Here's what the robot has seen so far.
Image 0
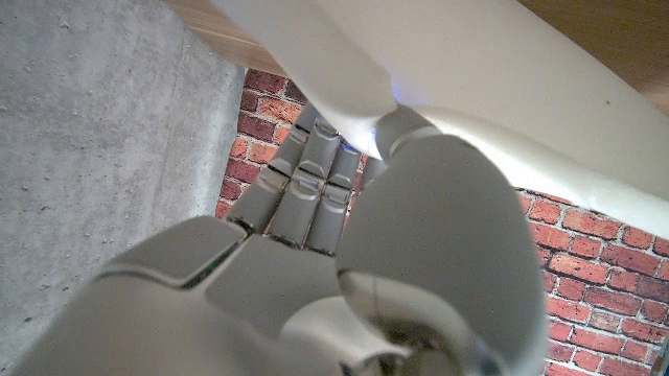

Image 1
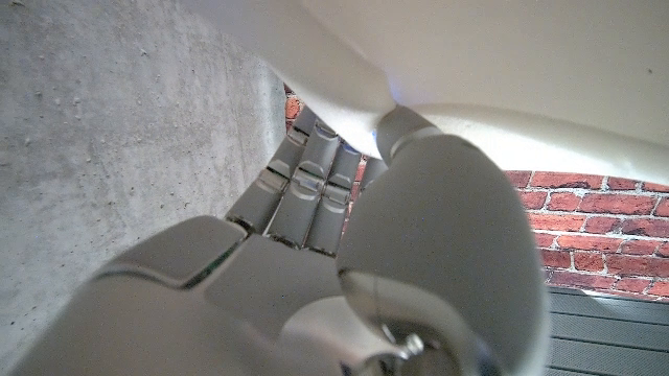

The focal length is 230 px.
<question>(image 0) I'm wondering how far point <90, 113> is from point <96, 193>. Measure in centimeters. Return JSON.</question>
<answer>{"estimate_cm": 14.2}</answer>
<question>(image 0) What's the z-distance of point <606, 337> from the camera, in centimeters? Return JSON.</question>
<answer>{"estimate_cm": 77.3}</answer>
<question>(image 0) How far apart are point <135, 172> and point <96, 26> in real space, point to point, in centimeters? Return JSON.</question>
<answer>{"estimate_cm": 25.8}</answer>
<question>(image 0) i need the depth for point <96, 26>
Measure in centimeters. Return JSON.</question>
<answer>{"estimate_cm": 39.1}</answer>
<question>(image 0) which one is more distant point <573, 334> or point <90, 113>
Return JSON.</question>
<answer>{"estimate": "point <573, 334>"}</answer>
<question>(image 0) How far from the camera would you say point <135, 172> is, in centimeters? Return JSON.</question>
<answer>{"estimate_cm": 52.6}</answer>
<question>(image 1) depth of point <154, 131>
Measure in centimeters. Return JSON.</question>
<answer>{"estimate_cm": 42.7}</answer>
